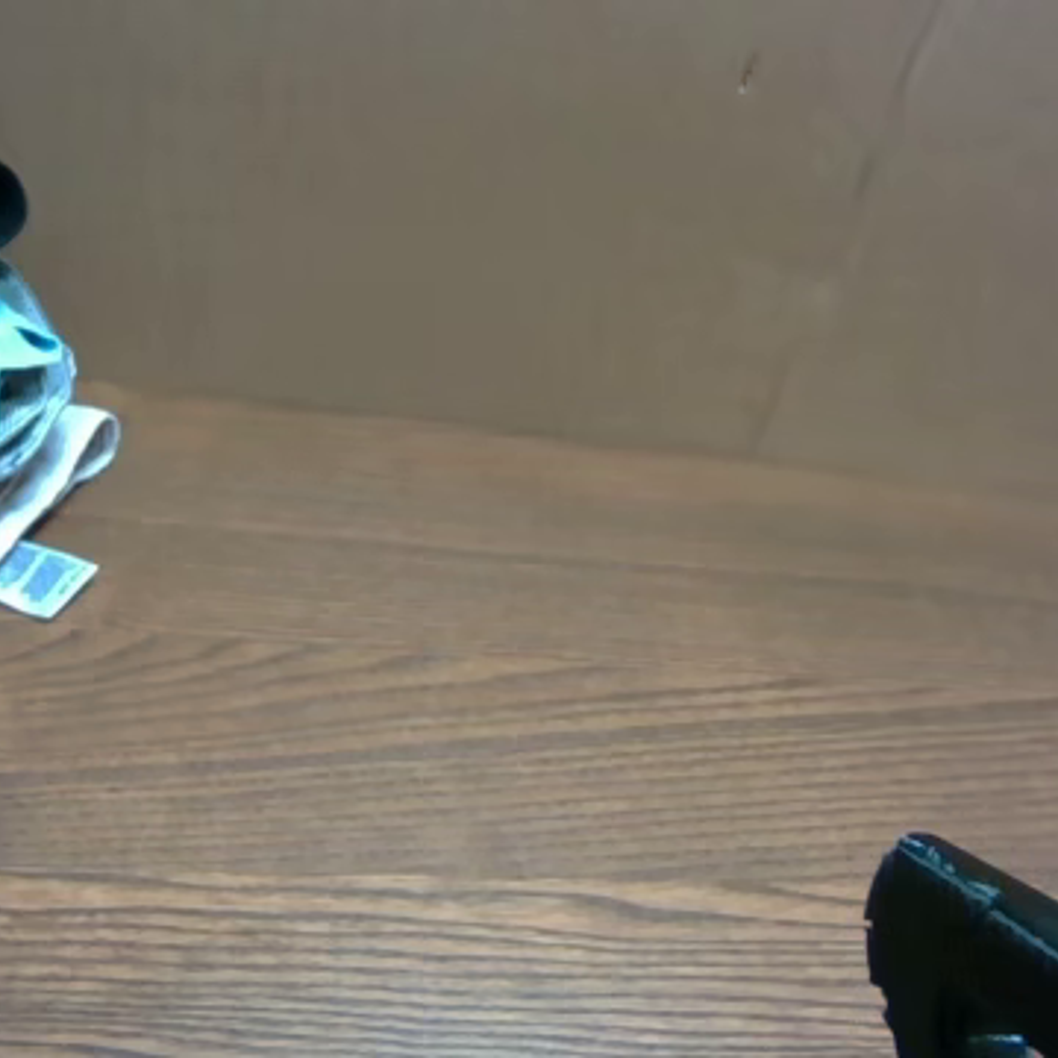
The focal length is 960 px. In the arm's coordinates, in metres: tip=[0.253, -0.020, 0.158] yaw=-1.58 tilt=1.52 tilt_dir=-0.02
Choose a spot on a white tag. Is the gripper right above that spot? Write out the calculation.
White tag: pixel (42, 574)
Spot straight below the gripper: below the picture
Gap right in the picture ≈ -0.132 m
Gap up in the picture ≈ 0.274 m
Picture right, in the arm's axes = (cos(yaw), sin(yaw)) = (cos(-1.58), sin(-1.58)) = (-0.009, -1.000)
Picture up, in the arm's axes = (-sin(yaw), cos(yaw)) = (1.000, -0.009)
Move = gap right × picture right + gap up × picture up = -0.132 × (-0.009, -1.000) + 0.274 × (1.000, -0.009) = (0.275, 0.130) m
Goal = tip + move = (0.253, -0.020) + (0.275, 0.130) = (0.528, 0.110) m
Length of the move = √(0.275² + 0.130²) = 0.304 m
Lined up (within 0.02 m)? 0.304 ≥ 0.02, so no
